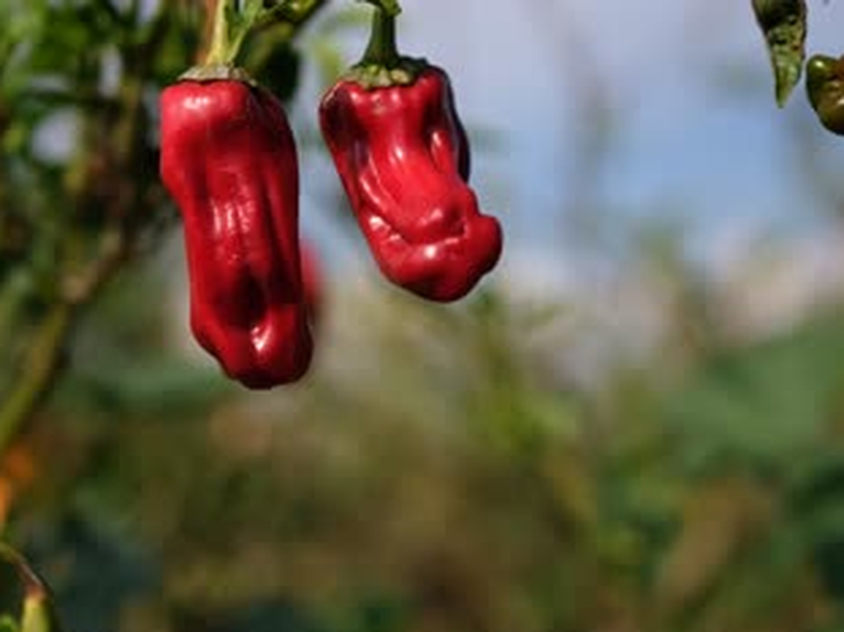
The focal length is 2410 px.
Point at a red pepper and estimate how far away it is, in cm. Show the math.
Location: (237, 226)
Edges: (213, 80), (267, 386)
Apparent size = √((267 - 213)² + (386 - 80)²) = 311 px
True size ≈ 9.7 cm
Depth = focal length · true size / apparent size = 2410 · 9.7 / 311 = 75.2 cm
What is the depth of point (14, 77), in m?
0.89
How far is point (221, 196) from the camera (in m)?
0.75
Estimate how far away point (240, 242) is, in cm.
75.9
